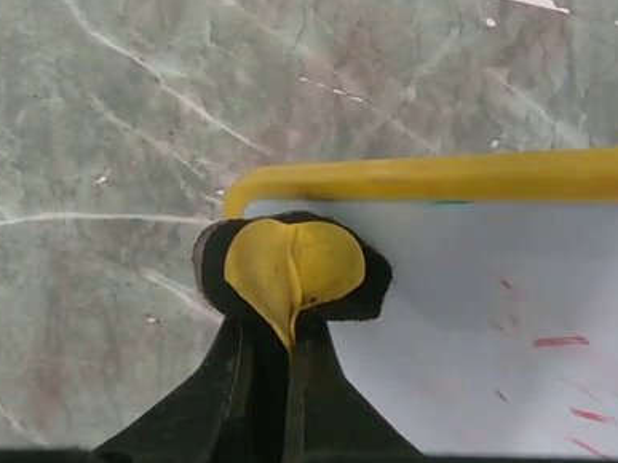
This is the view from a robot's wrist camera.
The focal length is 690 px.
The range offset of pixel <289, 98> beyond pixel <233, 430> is 11.6 cm.
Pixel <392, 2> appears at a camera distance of 19.9 cm.
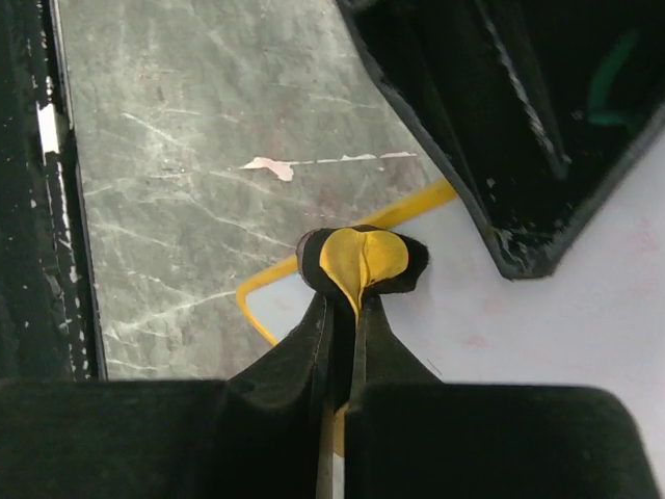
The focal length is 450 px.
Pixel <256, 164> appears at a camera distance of 30.0 cm.
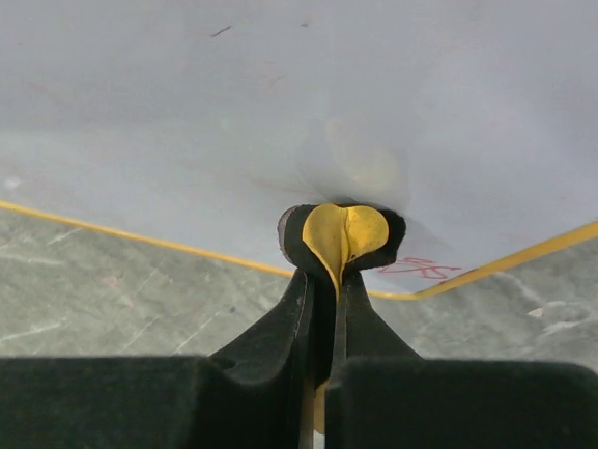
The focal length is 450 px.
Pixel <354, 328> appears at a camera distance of 9.1 cm.
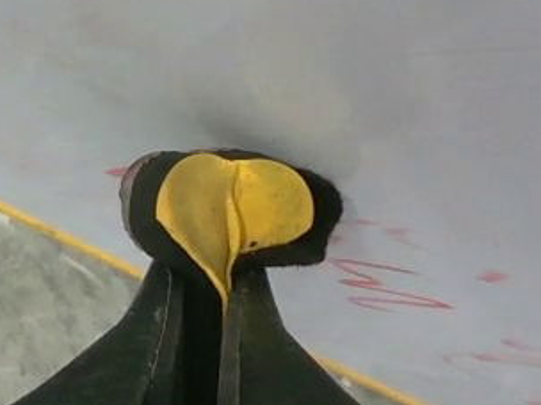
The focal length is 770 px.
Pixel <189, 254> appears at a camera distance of 12.2 cm.
